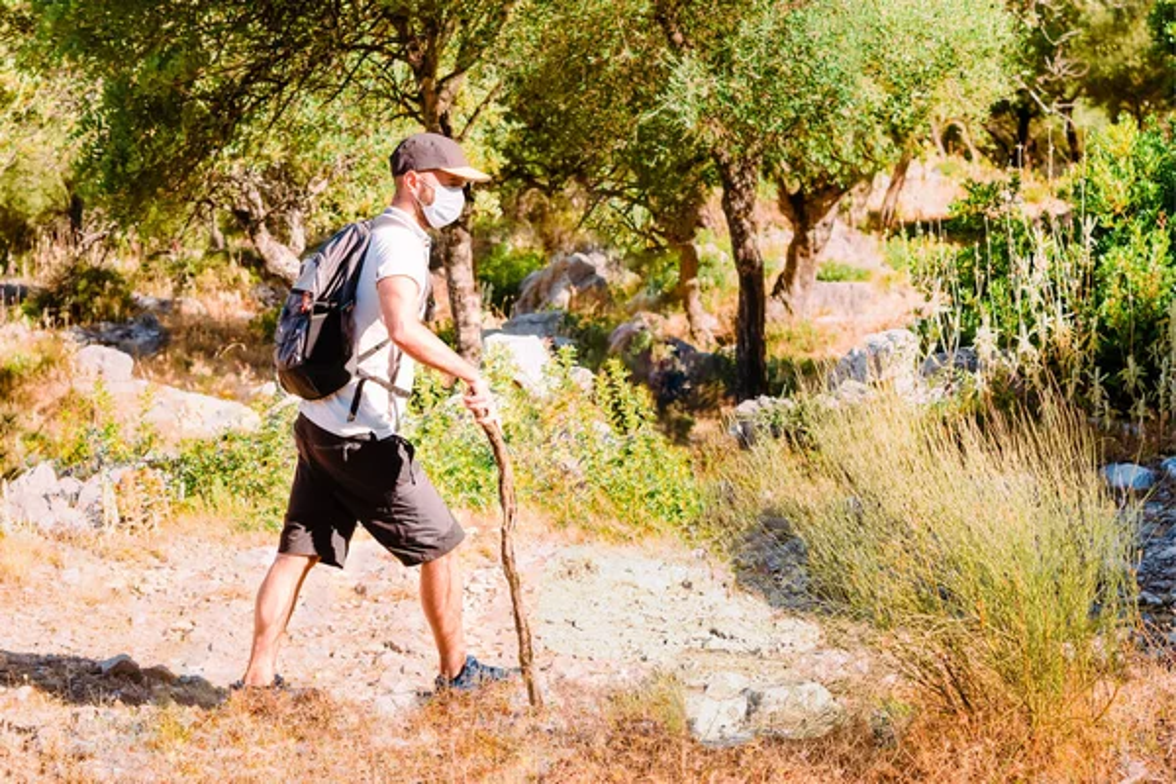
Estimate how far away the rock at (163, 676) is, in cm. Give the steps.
Edge pixels: (144, 668), (179, 678)
True size ~ 14.5 cm
Size in the image = sqrt((179 - 144)**2 + (678 - 668)**2) = 36 px
Focal length ~ 1350 px
Distance = focal length * true size / size in the image = 1350 * 14.5 / 36 = 543.8 cm
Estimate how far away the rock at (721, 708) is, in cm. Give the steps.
Edge pixels: (717, 674), (717, 744)
True size ~ 24.6 cm
Size in the image = 744 - 674 = 70 px
Distance = focal length * true size / size in the image = 1350 * 24.6 / 70 = 474.4 cm
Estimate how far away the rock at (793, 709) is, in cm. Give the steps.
Edge pixels: (747, 717), (841, 706)
True size ~ 32.8 cm
Size in the image = sqrt((841 - 747)**2 + (717 - 706)**2) = 95 px
Distance = focal length * true size / size in the image = 1350 * 32.8 / 95 = 466.1 cm
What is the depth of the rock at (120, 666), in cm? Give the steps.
Edge pixels: (98, 666), (143, 675)
True size ~ 18.2 cm
Size in the image = sqrt((143 - 98)**2 + (675 - 666)**2) = 46 px
Distance = focal length * true size / size in the image = 1350 * 18.2 / 46 = 534.1 cm
